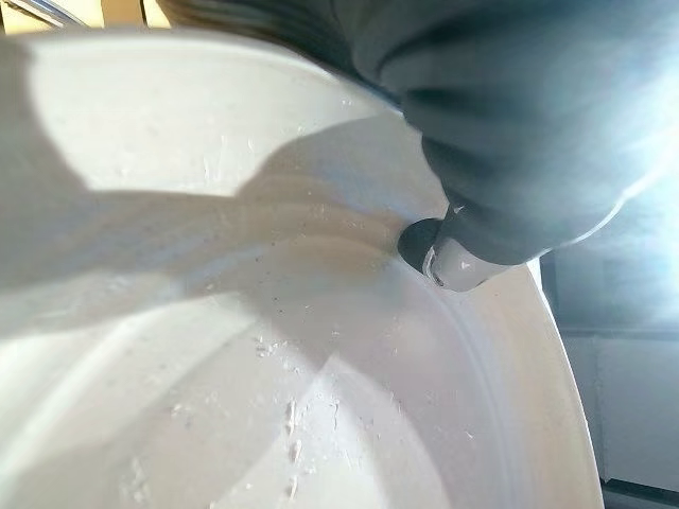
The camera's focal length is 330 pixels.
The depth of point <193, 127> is 5.7 centimetres.
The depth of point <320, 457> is 8.1 centimetres.
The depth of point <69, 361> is 5.0 centimetres.
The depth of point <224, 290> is 7.1 centimetres.
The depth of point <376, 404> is 10.2 centimetres.
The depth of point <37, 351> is 4.6 centimetres.
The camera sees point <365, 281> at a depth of 10.5 centimetres.
